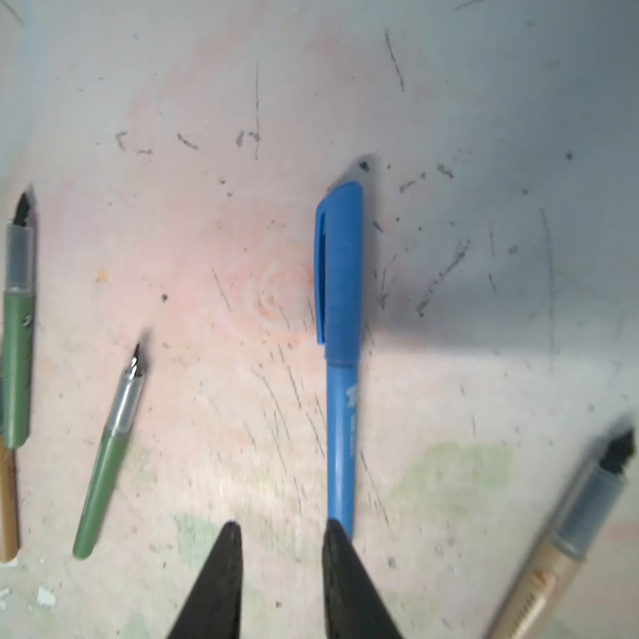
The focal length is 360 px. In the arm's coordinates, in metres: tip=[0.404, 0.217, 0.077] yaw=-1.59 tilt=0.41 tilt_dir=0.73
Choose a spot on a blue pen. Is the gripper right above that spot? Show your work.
Blue pen: pixel (341, 209)
Going straight down, the gripper lands at: (315, 438)
Gap right in the image ≈ 0.009 m
Gap up in the image ≈ 0.083 m
Image right, in the arm's axes = (cos(yaw), sin(yaw)) = (cos(-1.59), sin(-1.59)) = (-0.019, -1.000)
Image up, in the arm's axes = (-sin(yaw), cos(yaw)) = (1.000, -0.019)
Move = gap right × image right + gap up × image up = 0.009 × (-0.019, -1.000) + 0.083 × (1.000, -0.019) = (0.083, -0.011) m
New position = tip + move = (0.404, 0.217) + (0.083, -0.011) = (0.487, 0.206) m
Length of the move = √(0.083² + (-0.011)²) = 0.084 m
Lined up (within 0.02 m)? 0.084 ≥ 0.02, so no
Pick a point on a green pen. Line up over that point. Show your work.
Green pen: pixel (131, 380)
Going straight down, the gripper lands at: (315, 438)
Gap right in the image ≈ -0.082 m
Gap up in the image ≈ 0.018 m
Image right, in the arm's axes = (cos(yaw), sin(yaw)) = (cos(-1.59), sin(-1.59)) = (-0.019, -1.000)
Image up, in the arm's axes = (-sin(yaw), cos(yaw)) = (1.000, -0.019)
Move = gap right × image right + gap up × image up = -0.082 × (-0.019, -1.000) + 0.018 × (1.000, -0.019) = (0.020, 0.082) m
New position = tip + move = (0.404, 0.217) + (0.020, 0.082) = (0.424, 0.299) m
Length of the move = √(0.020² + 0.082²) = 0.084 m
Lined up before moving (within 0.02 m)? 0.084 ≥ 0.02, so no
